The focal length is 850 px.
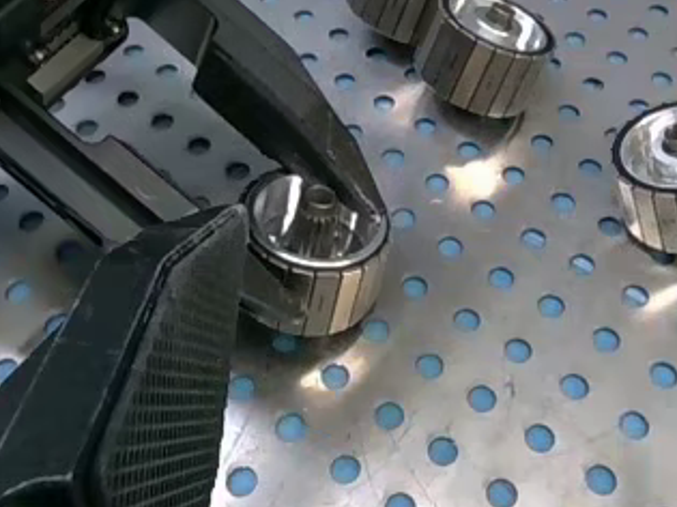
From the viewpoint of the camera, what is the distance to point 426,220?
0.221 m

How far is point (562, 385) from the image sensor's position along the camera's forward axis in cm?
19.6

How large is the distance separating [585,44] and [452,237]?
85 mm

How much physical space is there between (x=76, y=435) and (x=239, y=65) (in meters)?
0.130

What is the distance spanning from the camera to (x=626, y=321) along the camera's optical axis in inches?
7.96

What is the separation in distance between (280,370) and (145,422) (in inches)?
5.06

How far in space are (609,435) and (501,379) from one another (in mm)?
26

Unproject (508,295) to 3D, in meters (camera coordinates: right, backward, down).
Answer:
(0.042, -0.207, 0.010)

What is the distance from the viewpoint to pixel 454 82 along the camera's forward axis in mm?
230

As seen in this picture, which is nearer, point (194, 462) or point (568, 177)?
point (194, 462)

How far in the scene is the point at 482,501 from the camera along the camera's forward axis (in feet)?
0.593

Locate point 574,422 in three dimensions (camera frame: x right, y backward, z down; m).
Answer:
(0.053, -0.189, 0.037)

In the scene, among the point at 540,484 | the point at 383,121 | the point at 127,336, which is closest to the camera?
the point at 127,336

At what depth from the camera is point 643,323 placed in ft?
0.661

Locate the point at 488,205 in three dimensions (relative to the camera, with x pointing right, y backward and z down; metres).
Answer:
(0.040, -0.223, -0.013)

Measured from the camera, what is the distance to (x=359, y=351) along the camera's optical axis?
0.202 metres

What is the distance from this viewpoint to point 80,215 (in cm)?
17.3

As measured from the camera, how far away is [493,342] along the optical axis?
200 millimetres

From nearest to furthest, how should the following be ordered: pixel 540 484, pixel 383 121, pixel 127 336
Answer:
pixel 127 336
pixel 540 484
pixel 383 121

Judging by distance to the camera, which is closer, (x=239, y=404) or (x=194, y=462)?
(x=194, y=462)

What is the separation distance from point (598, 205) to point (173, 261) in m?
0.162

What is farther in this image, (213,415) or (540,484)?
(540,484)

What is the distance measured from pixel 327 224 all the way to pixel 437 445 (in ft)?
0.177
